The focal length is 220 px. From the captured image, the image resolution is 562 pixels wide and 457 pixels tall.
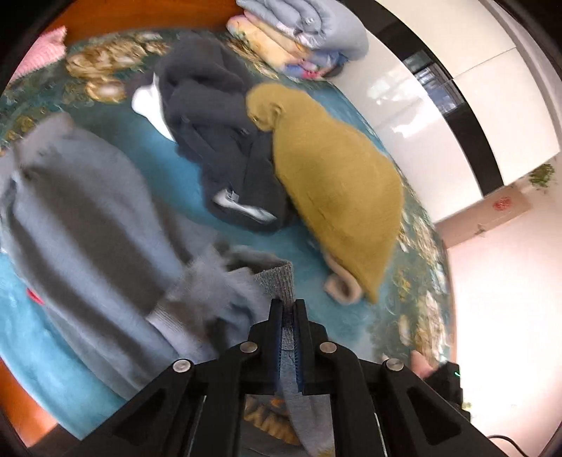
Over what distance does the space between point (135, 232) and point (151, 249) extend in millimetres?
16

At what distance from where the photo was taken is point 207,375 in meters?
0.055

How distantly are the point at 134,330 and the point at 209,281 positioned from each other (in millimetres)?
58

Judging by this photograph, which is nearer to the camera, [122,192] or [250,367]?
[250,367]

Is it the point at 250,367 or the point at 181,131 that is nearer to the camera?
the point at 250,367

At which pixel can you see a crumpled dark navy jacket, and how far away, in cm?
(214, 140), 15.1 cm

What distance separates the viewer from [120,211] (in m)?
0.108

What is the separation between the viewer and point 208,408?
1.61 inches

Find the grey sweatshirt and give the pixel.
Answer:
(81,225)

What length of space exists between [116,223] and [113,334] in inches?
2.68

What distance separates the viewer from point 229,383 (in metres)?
0.051

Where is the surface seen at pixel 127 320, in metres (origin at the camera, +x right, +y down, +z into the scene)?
(-0.089, 0.042, 0.094)

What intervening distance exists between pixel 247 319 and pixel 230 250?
4.7cm

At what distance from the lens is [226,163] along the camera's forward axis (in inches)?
6.06

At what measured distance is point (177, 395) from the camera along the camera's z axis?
4.4 cm

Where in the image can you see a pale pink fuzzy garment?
(342, 289)

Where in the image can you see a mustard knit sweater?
(334,183)

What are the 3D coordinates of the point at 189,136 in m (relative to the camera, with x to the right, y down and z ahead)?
(-0.075, -0.086, 0.144)

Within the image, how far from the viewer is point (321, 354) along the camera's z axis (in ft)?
0.208

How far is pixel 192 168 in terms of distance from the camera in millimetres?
154

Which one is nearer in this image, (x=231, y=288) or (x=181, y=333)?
(x=181, y=333)
